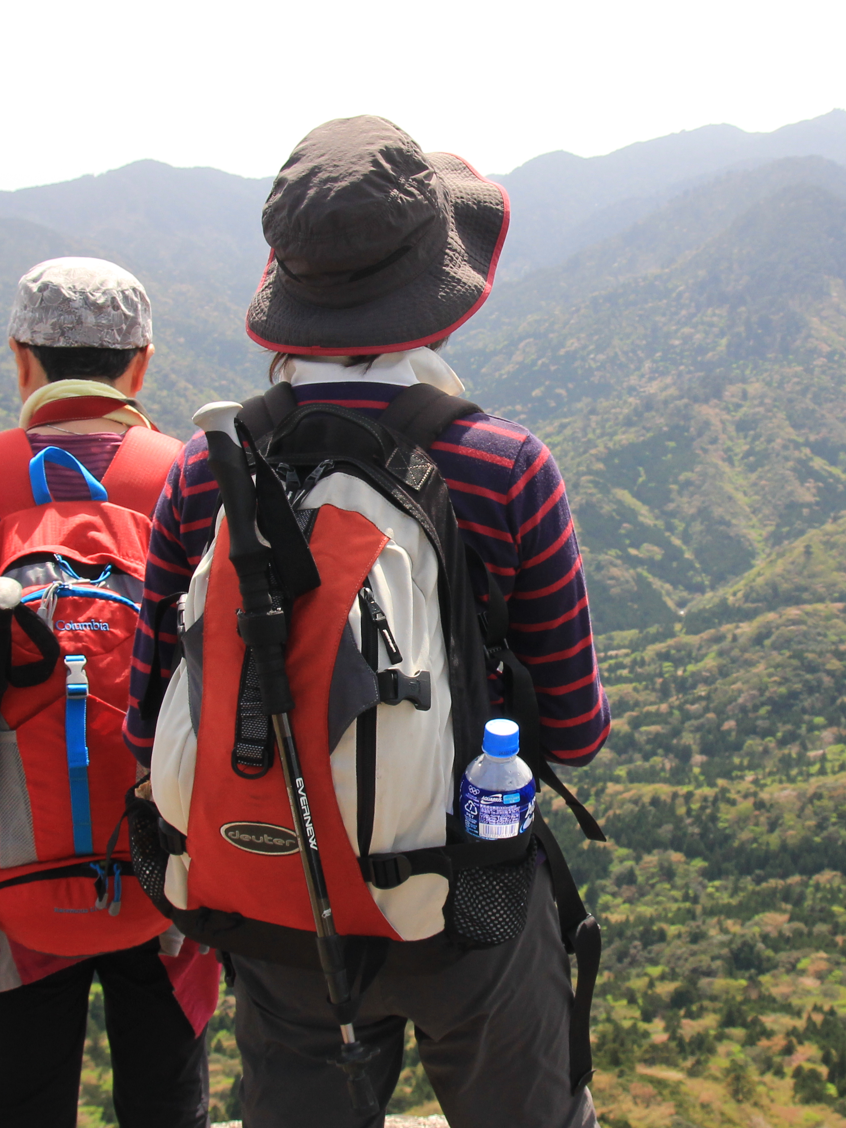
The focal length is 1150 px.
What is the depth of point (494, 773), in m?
2.123
